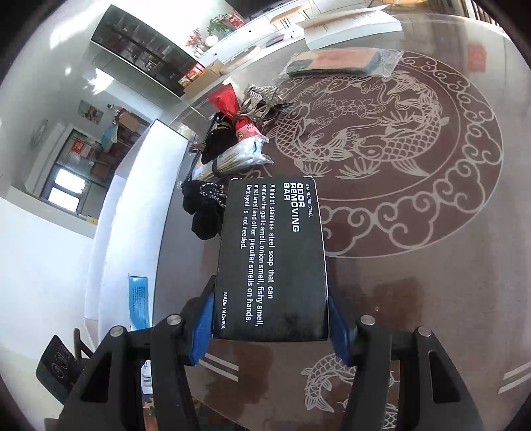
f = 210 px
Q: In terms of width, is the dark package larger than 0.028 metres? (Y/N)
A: Y
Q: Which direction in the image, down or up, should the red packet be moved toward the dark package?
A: Down
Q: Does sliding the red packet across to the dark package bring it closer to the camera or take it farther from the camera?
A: Closer
